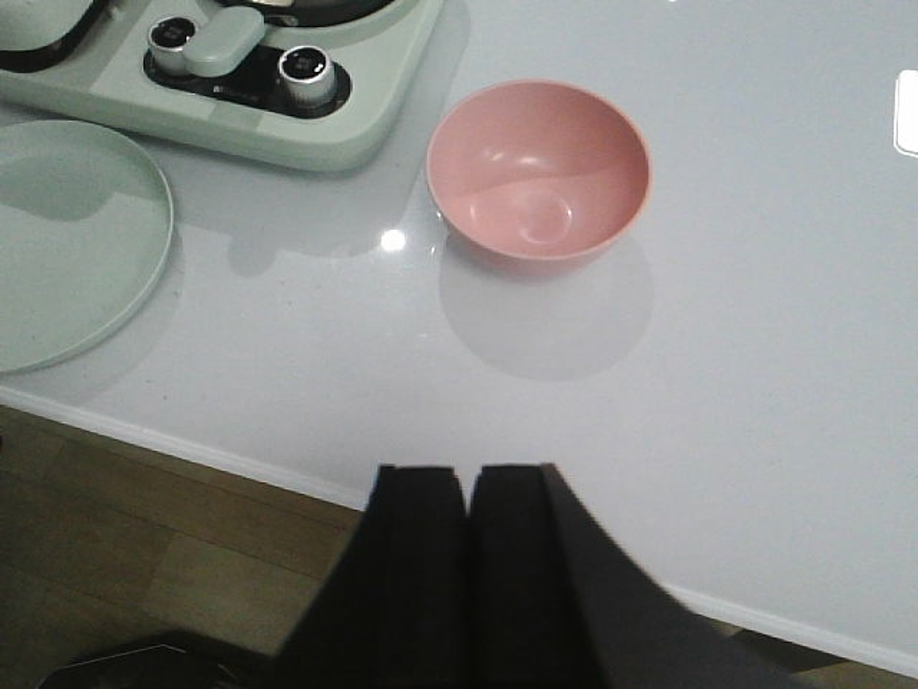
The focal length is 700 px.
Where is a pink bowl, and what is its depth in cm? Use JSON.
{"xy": [540, 168], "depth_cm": 47.2}
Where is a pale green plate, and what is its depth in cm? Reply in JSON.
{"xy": [83, 194], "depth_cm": 46.9}
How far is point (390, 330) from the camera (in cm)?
43.6
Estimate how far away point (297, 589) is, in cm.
109.0
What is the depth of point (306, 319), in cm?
43.8
